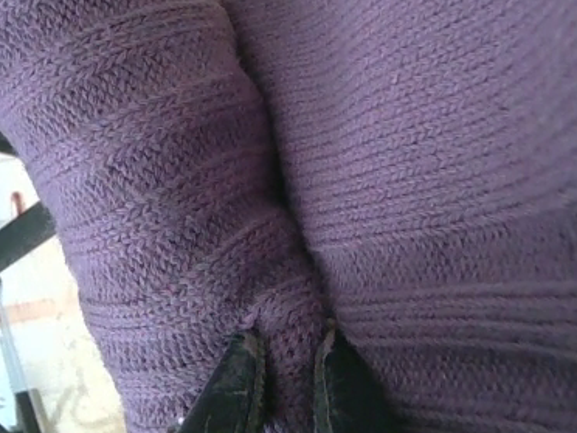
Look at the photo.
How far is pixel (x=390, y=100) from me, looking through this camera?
0.083m

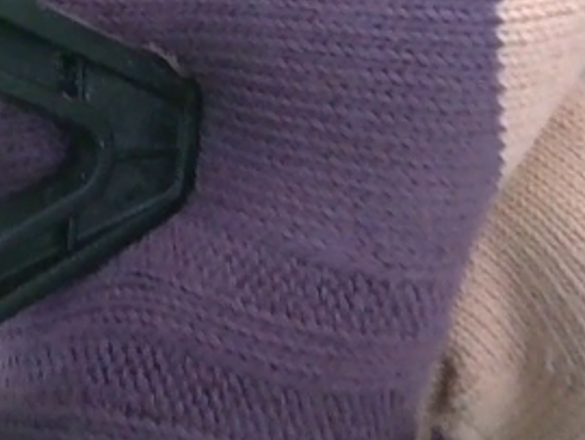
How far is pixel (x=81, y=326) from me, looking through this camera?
0.086m

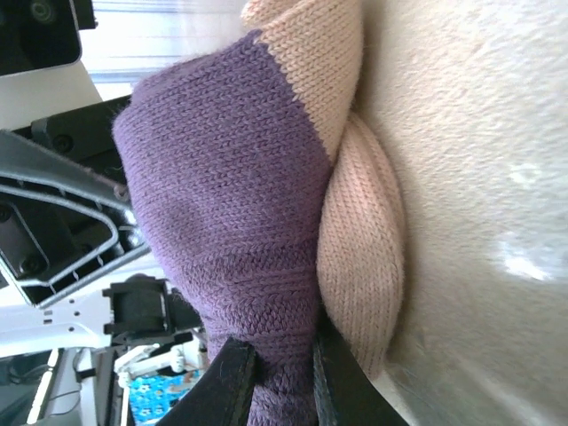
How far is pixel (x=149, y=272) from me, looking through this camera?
0.488m

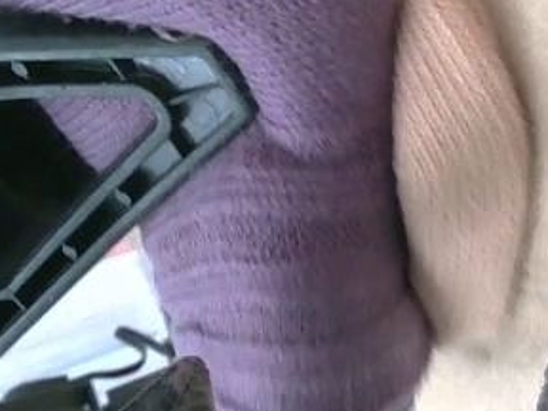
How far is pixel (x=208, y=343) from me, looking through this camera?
0.121m

